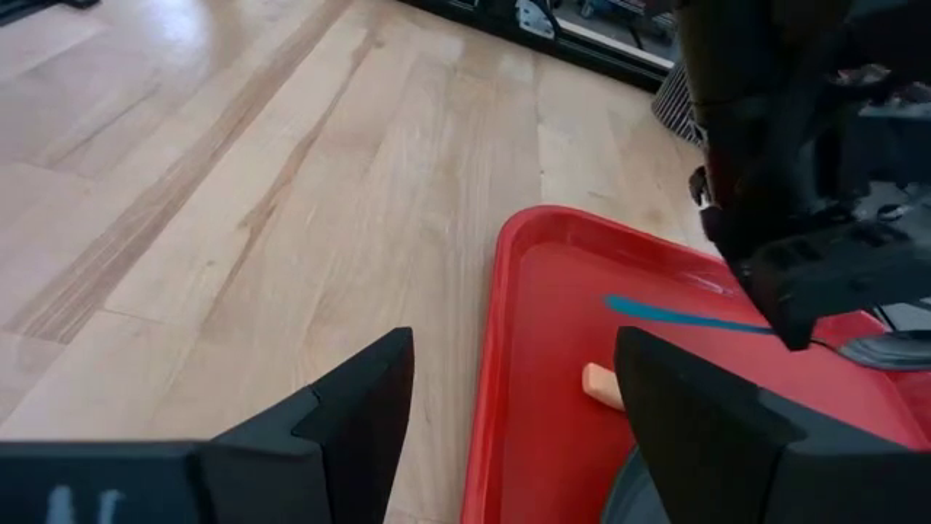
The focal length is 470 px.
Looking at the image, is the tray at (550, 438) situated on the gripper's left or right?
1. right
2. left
1. right

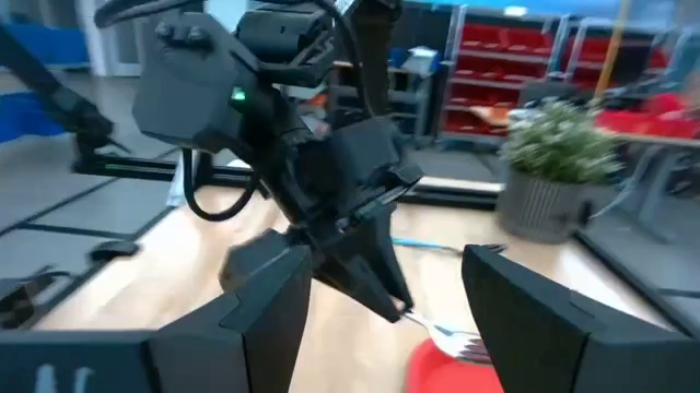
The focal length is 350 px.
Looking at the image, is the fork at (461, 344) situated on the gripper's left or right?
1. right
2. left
1. right

